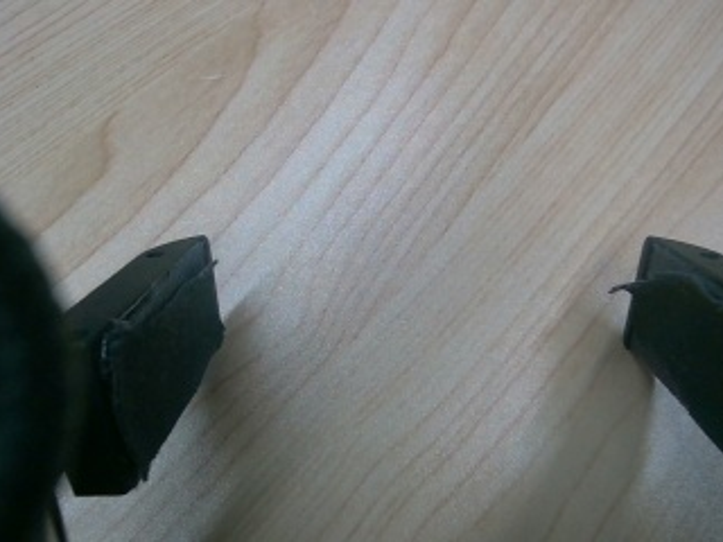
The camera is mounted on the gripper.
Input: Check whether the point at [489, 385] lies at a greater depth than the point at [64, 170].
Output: No
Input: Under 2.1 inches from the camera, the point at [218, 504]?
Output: No
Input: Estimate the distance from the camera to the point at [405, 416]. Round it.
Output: ~4 inches
